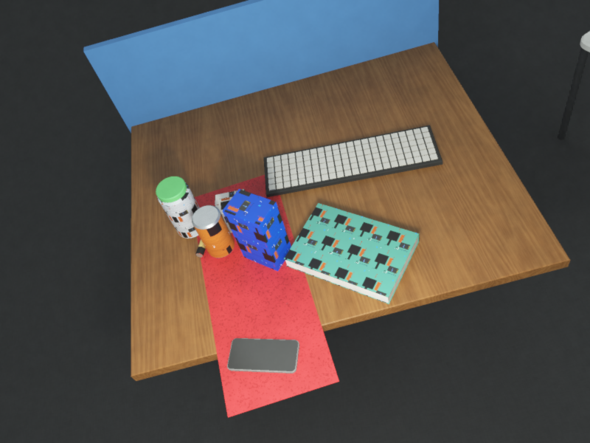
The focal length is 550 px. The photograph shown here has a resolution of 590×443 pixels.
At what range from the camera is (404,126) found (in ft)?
4.648

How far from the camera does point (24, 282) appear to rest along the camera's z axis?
7.470 feet

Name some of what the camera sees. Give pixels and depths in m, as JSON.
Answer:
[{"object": "book", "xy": [353, 252], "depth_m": 1.178}, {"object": "can", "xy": [213, 231], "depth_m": 1.191}, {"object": "phone", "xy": [263, 355], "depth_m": 1.095}, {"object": "keyboard", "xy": [351, 161], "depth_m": 1.355}]

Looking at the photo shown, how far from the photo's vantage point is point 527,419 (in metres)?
1.599

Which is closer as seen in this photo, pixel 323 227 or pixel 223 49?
pixel 323 227

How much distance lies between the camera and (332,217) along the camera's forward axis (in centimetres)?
124.5

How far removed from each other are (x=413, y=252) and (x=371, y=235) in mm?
97

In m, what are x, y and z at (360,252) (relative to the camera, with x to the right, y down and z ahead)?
(0.140, 0.067, 1.174)

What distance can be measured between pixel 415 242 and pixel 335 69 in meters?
0.669

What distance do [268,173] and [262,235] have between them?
1.017 ft

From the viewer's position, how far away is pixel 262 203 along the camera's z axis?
1.114 meters

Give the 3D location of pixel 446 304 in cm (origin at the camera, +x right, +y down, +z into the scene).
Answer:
(51.7, 28.3, 186.3)

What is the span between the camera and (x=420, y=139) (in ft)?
4.446

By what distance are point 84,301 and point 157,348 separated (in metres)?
1.137

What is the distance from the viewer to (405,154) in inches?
52.54

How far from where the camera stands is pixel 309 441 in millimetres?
1675

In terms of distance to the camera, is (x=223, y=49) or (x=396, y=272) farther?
(x=223, y=49)
